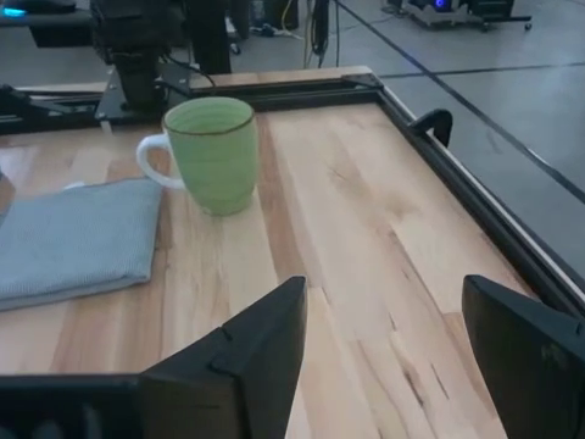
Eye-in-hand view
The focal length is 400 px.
Question: In a right-to-left scan of the image, is the handle met after or before the midpoint?
Answer: After.

Question: If this photo were cut into a left photo and a right photo, which one, left or right, would the handle mostly fit into?
Answer: Left.

Question: To tow the grey cloth seen at [68, 243] further from the centre of the photo, which side of it should the rope be tied to, right or left?
Answer: Left.

